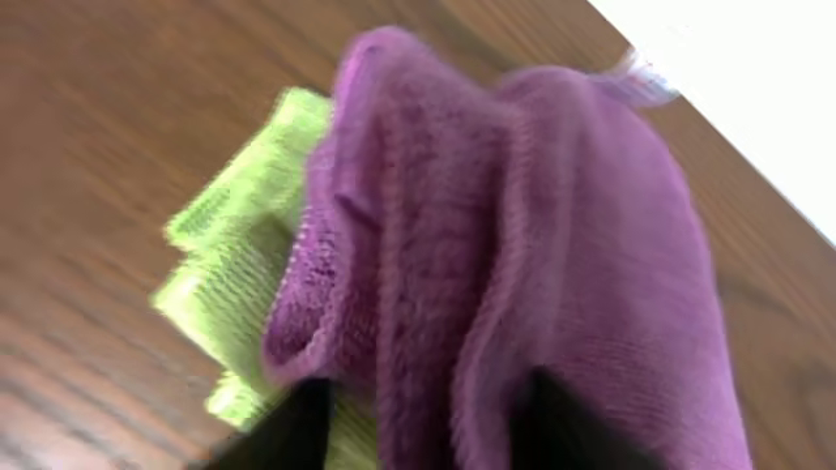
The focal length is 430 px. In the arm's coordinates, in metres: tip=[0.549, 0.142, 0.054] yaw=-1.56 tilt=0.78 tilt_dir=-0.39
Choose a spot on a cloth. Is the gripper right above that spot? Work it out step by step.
Cloth: pixel (500, 256)
Where the gripper would land: (417, 386)
Error right in the picture ≈ 0.013 m
Error up in the picture ≈ 0.028 m
Picture right, in the arm's axes = (cos(yaw), sin(yaw)) = (cos(-1.56), sin(-1.56)) = (0.011, -1.000)
Picture up, in the arm's axes = (-sin(yaw), cos(yaw)) = (1.000, 0.011)
Move = error right × picture right + error up × picture up = 0.013 × (0.011, -1.000) + 0.028 × (1.000, 0.011) = (0.028, -0.013) m
Goal = tip + move = (0.549, 0.142) + (0.028, -0.013) = (0.577, 0.129) m
Distance to move = √(0.028² + (-0.013)²) = 0.031 m
Lined up (within 0.02 m)? 0.031 ≥ 0.02, so no
